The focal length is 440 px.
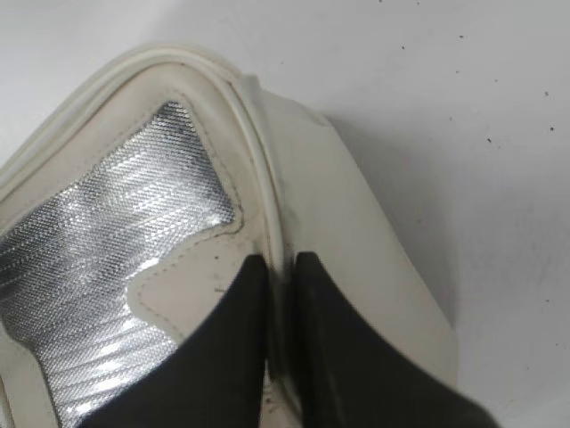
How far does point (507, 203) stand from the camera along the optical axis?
23.2 centimetres

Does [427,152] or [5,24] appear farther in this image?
[5,24]

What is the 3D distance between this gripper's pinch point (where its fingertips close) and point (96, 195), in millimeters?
129

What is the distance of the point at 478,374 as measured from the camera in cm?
23.9

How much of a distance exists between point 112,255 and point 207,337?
15.0 centimetres

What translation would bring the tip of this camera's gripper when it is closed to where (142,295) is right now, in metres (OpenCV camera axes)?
(-0.068, 0.021, 0.087)

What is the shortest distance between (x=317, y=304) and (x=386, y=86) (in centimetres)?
18.6

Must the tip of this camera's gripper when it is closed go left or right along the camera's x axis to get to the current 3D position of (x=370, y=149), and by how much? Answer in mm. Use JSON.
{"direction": "right", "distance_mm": 49}

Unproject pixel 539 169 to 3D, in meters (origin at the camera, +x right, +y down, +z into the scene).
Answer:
(0.130, -0.014, 0.227)

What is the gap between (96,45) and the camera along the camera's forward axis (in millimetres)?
313

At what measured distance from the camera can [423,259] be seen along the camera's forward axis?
0.24 meters

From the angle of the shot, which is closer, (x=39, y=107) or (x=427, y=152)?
(x=427, y=152)

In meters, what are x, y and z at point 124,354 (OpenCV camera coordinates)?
(-0.079, 0.076, 0.213)

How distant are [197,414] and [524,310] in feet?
0.73

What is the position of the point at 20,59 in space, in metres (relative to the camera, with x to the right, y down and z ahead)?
(-0.204, -0.106, 0.336)

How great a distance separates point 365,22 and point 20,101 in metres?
0.26

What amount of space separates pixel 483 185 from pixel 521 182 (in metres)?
0.02

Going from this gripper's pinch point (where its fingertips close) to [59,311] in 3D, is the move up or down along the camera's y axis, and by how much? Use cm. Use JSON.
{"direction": "down", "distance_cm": 3.2}

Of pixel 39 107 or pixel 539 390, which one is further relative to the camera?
pixel 39 107

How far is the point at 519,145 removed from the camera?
0.23 meters

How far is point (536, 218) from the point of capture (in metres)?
0.23

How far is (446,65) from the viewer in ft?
0.78

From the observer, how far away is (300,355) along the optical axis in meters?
0.10

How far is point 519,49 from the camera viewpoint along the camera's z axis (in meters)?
0.23

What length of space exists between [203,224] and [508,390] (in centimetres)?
18.4
